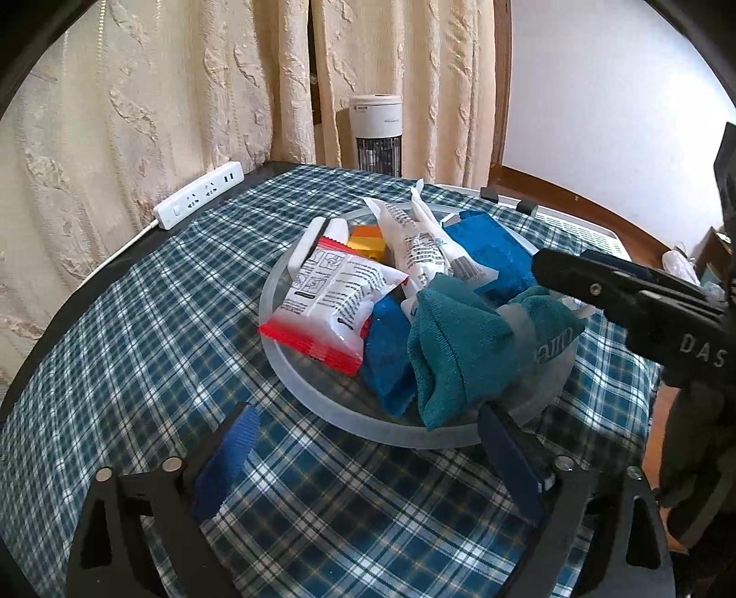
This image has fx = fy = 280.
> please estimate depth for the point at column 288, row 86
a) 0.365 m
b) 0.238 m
a
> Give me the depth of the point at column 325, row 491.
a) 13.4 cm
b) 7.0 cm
a
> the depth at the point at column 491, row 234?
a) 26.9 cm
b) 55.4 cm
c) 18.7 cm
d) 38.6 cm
c
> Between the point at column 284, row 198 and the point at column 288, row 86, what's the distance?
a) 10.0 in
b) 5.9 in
a
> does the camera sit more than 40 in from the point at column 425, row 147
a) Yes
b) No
b
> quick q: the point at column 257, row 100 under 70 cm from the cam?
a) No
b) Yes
b
